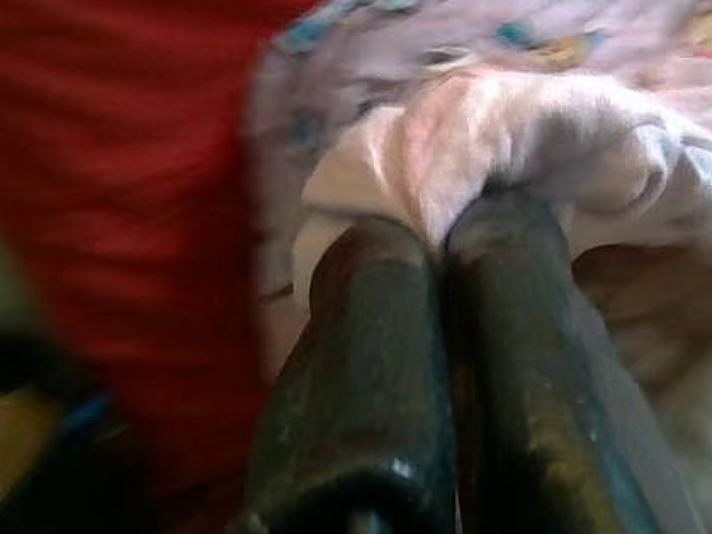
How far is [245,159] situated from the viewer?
73.2cm

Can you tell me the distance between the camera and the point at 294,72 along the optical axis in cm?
67.6

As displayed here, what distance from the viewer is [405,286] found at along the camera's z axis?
0.07m

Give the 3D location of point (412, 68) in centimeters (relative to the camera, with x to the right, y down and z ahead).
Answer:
(5.3, -19.0, 64.0)

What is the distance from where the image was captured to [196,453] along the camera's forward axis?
916 millimetres

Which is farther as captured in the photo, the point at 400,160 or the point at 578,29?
the point at 578,29

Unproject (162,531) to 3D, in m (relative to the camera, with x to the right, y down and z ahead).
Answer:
(-0.253, 0.346, 0.944)

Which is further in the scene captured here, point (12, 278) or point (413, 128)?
point (12, 278)

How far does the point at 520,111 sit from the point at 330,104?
0.58 metres

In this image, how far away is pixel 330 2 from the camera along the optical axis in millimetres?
677

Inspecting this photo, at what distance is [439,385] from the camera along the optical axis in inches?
2.41

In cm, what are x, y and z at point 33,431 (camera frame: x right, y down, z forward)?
(-39.5, 19.9, 88.7)

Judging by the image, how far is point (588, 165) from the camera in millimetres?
101

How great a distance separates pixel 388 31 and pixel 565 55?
0.573 ft

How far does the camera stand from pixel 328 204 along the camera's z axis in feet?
0.30

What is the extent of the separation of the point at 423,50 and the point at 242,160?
228mm

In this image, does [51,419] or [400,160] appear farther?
[51,419]

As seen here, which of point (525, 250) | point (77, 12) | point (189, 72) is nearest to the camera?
point (525, 250)

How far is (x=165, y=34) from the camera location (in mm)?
586

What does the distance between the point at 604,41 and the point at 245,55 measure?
366 mm

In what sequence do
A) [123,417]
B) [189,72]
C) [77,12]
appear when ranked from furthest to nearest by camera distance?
1. [123,417]
2. [189,72]
3. [77,12]

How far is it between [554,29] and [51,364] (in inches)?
27.83

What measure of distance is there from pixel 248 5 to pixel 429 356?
2.023ft
